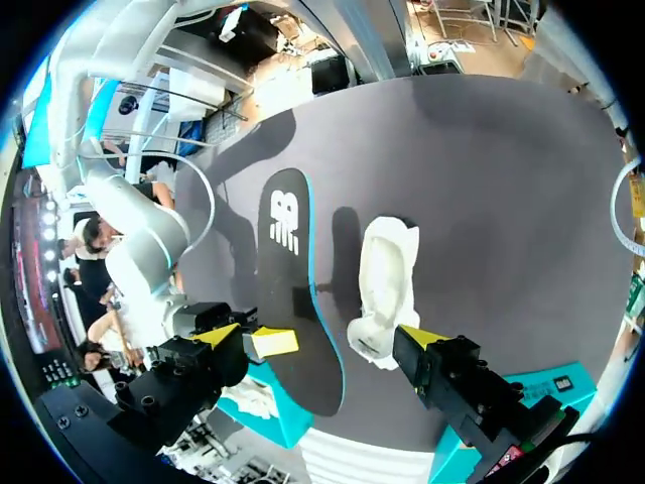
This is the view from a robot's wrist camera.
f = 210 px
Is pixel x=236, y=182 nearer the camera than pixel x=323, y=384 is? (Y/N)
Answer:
N
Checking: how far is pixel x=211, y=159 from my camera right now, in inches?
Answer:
24.6 inches
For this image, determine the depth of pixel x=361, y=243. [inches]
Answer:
16.2 inches
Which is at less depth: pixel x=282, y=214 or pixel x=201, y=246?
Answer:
pixel x=282, y=214
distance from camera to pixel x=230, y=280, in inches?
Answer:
24.4 inches
